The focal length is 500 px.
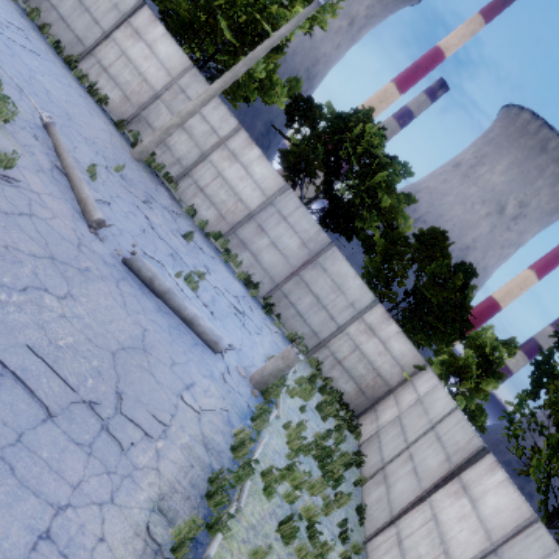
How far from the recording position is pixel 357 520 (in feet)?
40.1

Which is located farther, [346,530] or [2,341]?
[346,530]

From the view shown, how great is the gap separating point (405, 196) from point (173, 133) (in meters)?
15.5

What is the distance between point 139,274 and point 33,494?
640 centimetres

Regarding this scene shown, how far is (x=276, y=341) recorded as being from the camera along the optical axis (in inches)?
705

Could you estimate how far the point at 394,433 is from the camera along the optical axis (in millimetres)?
15835

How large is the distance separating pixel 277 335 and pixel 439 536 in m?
10.2

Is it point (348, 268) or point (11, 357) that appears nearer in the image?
point (11, 357)

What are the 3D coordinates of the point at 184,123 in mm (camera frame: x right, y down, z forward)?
(-3284, -5572, 18768)

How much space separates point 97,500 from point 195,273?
27.6ft

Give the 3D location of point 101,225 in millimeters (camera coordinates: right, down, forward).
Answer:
(-3683, -1131, 11186)

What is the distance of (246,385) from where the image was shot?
1242 centimetres

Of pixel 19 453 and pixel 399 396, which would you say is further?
pixel 399 396

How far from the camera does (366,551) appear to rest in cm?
1118

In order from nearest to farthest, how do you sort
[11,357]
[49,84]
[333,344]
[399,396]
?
1. [11,357]
2. [49,84]
3. [399,396]
4. [333,344]

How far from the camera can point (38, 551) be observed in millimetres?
4856

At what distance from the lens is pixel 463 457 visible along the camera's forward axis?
37.4 feet

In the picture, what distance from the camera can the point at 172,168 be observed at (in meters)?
20.5

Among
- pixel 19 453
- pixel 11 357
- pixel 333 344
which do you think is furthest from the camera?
pixel 333 344

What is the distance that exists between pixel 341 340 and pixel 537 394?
8.01 meters

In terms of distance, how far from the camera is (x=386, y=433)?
16350 mm

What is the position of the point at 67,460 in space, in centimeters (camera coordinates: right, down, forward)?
(-239, 209, 597)

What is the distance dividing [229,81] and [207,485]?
14588 mm
